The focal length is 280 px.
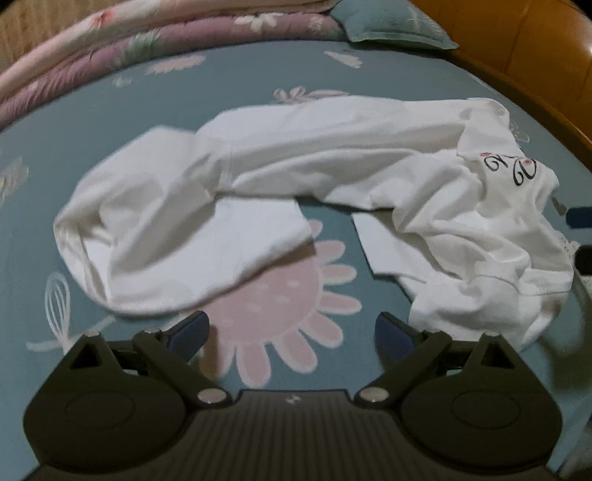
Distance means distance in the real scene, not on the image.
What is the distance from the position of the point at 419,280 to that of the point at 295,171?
0.114m

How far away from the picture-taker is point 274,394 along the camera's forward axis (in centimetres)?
6.2

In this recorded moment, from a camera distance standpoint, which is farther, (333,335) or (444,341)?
(333,335)

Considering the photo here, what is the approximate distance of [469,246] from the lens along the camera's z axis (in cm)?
14.9

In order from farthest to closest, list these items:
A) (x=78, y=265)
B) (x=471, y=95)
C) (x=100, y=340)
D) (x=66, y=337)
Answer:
(x=471, y=95), (x=78, y=265), (x=66, y=337), (x=100, y=340)

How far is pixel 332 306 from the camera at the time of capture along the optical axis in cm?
15.7

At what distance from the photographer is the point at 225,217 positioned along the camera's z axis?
0.194 meters

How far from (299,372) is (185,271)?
9.3 cm

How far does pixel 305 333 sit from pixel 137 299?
105mm

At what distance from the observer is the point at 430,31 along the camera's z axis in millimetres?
585

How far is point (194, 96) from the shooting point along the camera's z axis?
0.341 meters

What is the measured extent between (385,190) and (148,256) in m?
0.173

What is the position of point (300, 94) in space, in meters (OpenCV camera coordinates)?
(0.010, -0.218, 0.343)

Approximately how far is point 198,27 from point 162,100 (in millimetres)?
402

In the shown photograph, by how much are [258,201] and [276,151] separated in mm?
40

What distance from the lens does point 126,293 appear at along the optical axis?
0.498 feet

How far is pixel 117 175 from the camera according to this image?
17.5cm

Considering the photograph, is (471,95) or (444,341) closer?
(444,341)

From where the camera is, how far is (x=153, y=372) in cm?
7.3

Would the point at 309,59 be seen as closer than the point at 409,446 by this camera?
No

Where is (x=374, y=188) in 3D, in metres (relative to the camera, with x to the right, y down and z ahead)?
(0.059, -0.046, 0.194)

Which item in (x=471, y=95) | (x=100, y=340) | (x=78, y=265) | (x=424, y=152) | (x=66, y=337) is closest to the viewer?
(x=100, y=340)

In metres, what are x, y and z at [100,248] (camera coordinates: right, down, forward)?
(-0.146, -0.001, 0.173)
